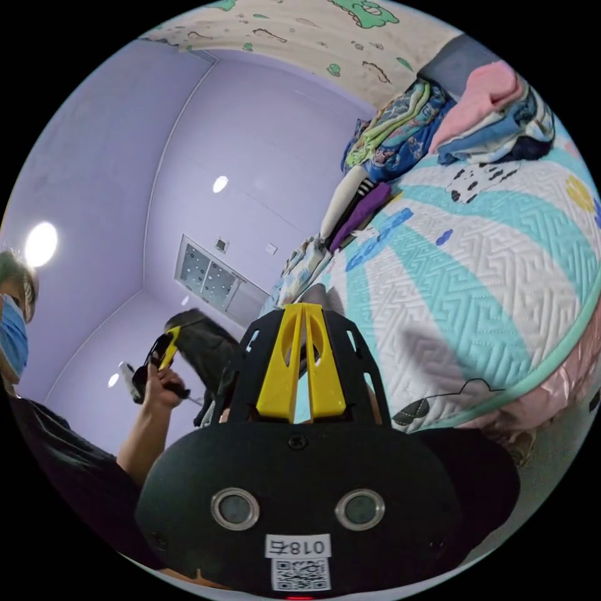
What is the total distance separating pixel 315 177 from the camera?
1.54 metres

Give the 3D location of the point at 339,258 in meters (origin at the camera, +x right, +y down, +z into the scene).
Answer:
(0.177, -0.212, 0.754)

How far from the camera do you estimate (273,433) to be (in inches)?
1.84

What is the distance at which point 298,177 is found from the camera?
156.7 cm

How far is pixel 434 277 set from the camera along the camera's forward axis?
0.692ft

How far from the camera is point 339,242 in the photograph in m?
0.74

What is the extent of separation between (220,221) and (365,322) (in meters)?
2.26

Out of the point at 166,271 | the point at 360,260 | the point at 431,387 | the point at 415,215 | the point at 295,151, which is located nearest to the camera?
the point at 431,387

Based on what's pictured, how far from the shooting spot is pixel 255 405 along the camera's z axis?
0.06m

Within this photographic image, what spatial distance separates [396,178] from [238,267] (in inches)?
82.07

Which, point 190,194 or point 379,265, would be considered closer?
point 379,265

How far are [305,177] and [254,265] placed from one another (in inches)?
48.20

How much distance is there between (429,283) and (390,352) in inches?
4.49

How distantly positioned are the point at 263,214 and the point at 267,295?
43.41 inches

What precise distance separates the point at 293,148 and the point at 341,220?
1.40m

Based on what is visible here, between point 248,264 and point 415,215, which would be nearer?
point 415,215

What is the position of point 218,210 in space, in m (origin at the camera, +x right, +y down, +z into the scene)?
(-0.990, -1.182, 1.869)

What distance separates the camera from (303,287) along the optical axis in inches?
37.97

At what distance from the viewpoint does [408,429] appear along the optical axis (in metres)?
0.14

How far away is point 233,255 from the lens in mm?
2205

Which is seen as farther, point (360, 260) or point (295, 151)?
point (295, 151)

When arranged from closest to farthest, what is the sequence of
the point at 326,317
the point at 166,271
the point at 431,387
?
1. the point at 326,317
2. the point at 431,387
3. the point at 166,271

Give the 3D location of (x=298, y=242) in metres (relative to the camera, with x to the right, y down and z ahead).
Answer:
(-0.005, -0.739, 1.983)
